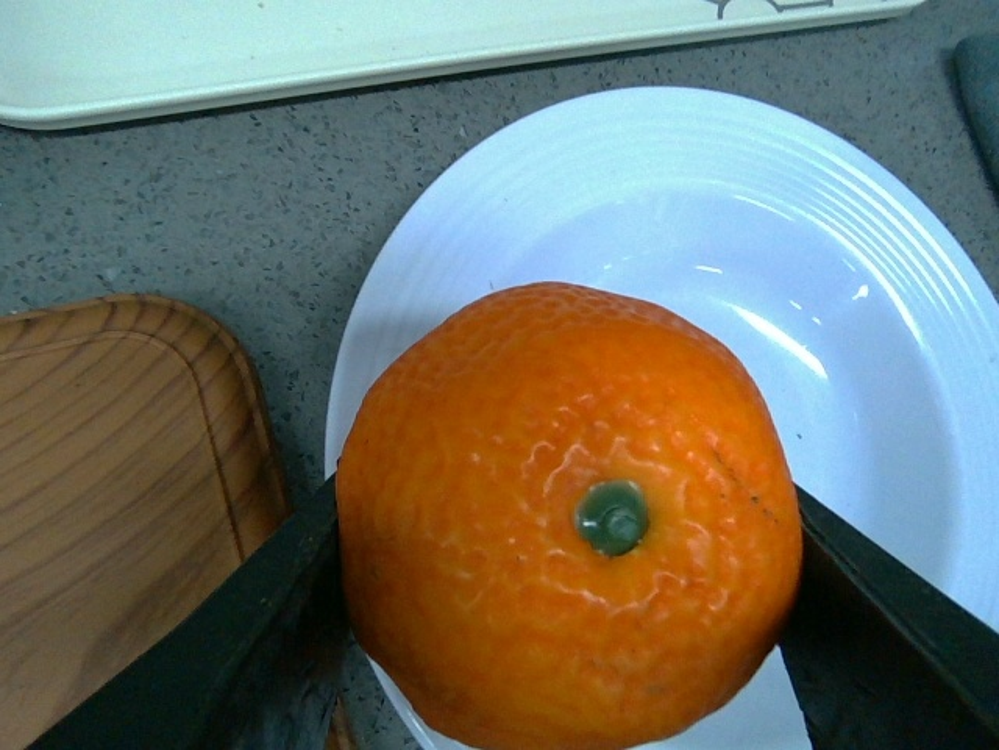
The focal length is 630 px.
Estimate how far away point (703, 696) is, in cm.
7.4
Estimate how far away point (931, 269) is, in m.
0.20
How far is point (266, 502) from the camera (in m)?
0.16
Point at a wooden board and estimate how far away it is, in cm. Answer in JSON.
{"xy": [141, 469], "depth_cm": 15.5}
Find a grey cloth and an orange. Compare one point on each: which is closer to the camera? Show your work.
Grey cloth: pixel (976, 55), depth ≈ 26.4 cm
Orange: pixel (522, 636), depth ≈ 7.0 cm
Depths: 7.0 < 26.4
Closer to the camera: orange
